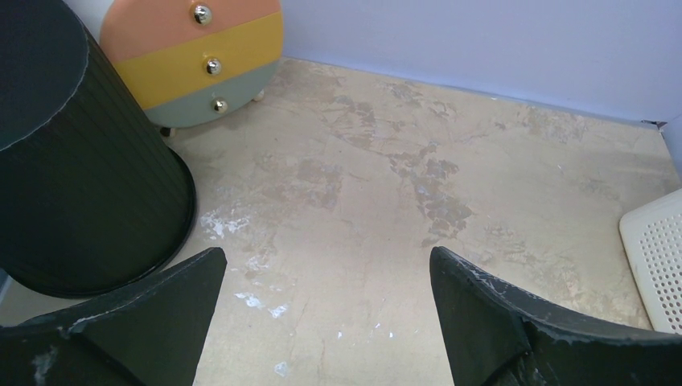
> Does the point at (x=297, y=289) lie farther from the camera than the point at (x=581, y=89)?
no
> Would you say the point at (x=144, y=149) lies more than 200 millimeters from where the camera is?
yes
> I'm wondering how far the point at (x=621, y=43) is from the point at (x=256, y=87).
643 millimeters
